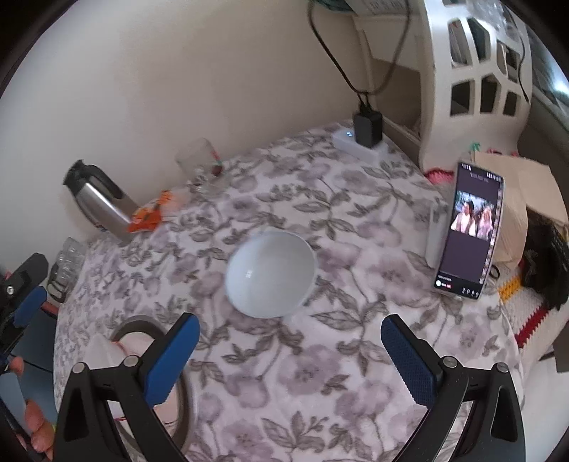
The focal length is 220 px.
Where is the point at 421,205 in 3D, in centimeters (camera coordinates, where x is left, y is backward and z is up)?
(-21.0, -29.5, 7.1)

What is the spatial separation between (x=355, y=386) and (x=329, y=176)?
0.34 meters

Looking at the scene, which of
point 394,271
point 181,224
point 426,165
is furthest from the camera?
point 181,224

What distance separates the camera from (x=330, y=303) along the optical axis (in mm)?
264

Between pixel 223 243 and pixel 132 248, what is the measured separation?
0.31 meters

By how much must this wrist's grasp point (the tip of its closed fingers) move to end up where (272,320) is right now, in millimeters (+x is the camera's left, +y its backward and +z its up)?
(21, -144, -54)

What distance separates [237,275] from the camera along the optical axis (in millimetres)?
279

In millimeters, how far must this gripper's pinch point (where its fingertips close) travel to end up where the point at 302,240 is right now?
144

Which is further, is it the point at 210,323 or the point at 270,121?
the point at 270,121

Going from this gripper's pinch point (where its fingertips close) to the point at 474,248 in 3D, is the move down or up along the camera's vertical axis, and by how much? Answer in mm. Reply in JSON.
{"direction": "up", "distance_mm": 39}

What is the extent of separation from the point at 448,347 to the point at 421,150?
1.032ft

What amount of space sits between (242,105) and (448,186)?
480mm

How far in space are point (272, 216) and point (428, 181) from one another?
0.29 m

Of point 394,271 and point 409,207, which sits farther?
point 409,207

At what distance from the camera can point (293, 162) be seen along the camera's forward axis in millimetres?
429

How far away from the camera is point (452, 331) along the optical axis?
0.646 ft

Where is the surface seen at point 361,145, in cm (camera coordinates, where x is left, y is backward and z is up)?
(-13.7, -36.2, 19.7)

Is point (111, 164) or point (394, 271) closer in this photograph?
point (394, 271)

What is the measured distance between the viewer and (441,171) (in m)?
0.31

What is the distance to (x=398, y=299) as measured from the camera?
241 mm

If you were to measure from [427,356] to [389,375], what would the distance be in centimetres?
17.8

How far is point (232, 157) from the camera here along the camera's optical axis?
1.775 ft

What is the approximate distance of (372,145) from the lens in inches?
13.53

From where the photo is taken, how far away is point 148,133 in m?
0.42

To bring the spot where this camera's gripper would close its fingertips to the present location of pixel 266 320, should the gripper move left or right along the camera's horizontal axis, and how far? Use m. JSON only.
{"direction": "left", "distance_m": 0.029}

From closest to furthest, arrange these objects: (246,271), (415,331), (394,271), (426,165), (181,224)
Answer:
(415,331)
(394,271)
(246,271)
(426,165)
(181,224)

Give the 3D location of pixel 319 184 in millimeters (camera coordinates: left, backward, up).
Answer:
(-55, -376, 117)
